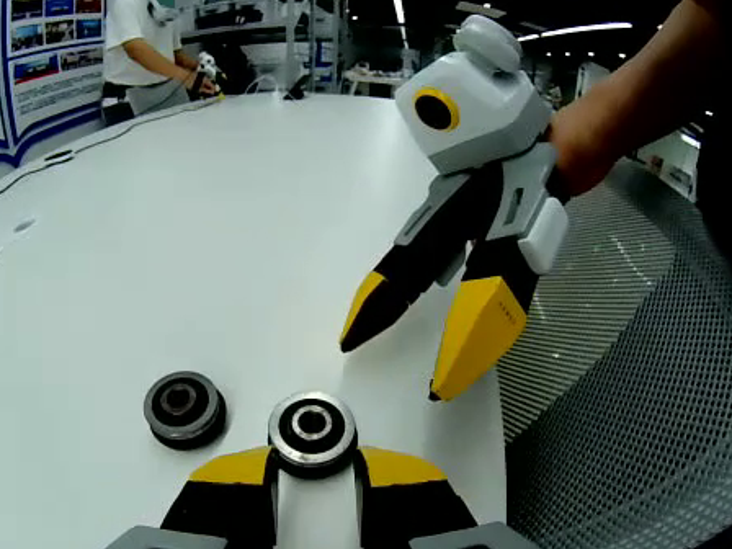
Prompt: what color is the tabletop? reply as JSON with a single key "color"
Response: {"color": "white"}

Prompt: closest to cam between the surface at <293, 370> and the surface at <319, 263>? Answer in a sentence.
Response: Weighing the surface at <293, 370> against the surface at <319, 263> for camera distance, the nearer is the surface at <293, 370>.

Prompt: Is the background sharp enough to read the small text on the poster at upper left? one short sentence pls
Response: No, the poster's small text is too blurry to read.

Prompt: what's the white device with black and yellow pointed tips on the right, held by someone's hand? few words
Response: a handheld two-finger gripper

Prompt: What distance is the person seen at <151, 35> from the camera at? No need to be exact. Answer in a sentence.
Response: The distance from the camera to the person seen at <151, 35> is 1027 millimeters.

